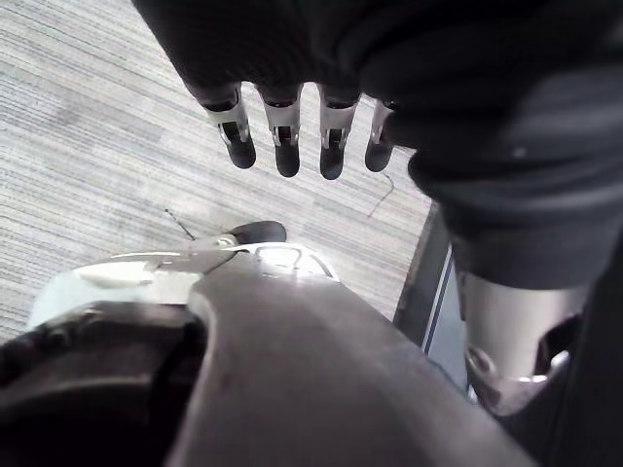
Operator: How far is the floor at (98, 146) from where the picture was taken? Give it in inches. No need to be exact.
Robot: 20 inches
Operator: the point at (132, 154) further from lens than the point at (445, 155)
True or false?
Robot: true
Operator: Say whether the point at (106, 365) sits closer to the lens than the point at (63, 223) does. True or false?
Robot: true
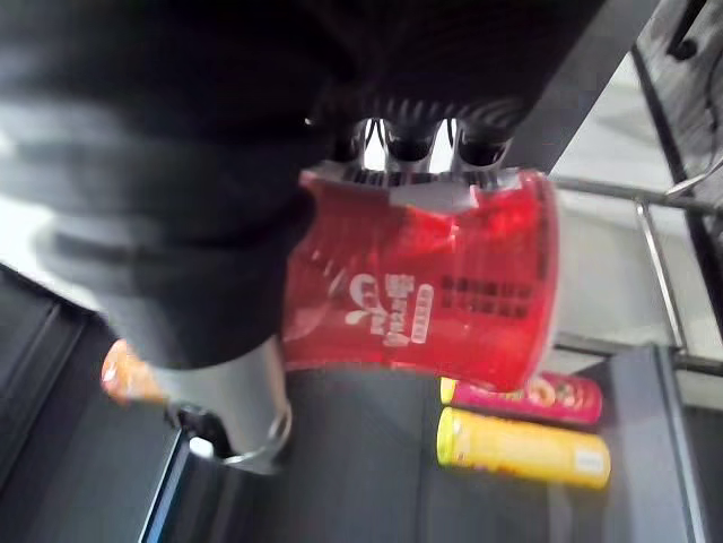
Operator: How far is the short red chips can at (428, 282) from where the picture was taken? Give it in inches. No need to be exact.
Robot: 3 inches
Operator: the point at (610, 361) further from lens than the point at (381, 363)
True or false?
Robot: true
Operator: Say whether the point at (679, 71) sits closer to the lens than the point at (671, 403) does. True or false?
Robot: false
